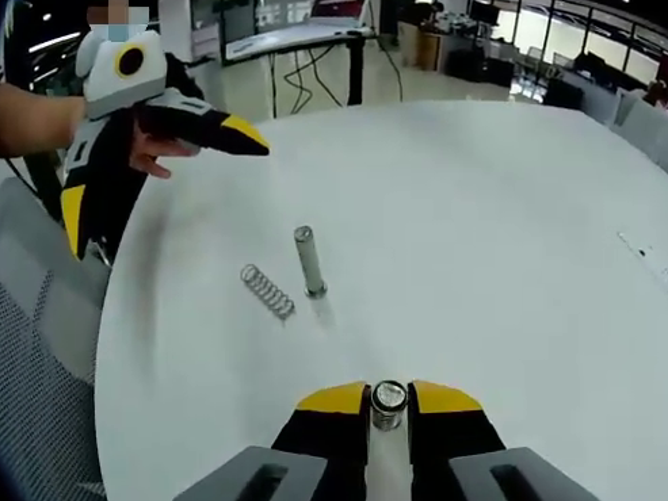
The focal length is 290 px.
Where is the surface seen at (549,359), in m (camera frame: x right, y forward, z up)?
(0.145, 0.145, -0.075)

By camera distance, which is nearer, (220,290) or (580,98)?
(220,290)

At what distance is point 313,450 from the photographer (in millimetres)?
62

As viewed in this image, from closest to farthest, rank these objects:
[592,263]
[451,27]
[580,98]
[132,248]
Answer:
1. [592,263]
2. [132,248]
3. [580,98]
4. [451,27]

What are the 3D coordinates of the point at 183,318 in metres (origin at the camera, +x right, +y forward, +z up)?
(-0.120, 0.199, -0.051)

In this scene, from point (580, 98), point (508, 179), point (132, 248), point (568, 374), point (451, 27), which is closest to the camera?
point (568, 374)

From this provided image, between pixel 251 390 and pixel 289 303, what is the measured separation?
0.07 m

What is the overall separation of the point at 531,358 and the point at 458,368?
0.181 ft

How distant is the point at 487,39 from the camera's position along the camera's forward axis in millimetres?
3387

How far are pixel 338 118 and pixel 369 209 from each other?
0.873ft

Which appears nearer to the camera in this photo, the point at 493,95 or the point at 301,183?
the point at 301,183

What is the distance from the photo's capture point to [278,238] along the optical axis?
0.25 metres

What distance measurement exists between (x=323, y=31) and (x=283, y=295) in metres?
0.51

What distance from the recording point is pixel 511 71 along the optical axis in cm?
353.9

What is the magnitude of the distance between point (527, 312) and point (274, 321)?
185 mm

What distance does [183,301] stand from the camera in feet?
0.69

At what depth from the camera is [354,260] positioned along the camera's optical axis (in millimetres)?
226

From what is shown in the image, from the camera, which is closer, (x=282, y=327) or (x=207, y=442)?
(x=207, y=442)

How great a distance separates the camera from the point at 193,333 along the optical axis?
0.19 metres

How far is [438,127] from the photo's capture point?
41.5 centimetres

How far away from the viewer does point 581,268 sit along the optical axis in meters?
0.19

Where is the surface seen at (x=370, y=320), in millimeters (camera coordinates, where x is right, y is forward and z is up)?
(24, 187, -47)

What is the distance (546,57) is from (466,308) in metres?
5.62
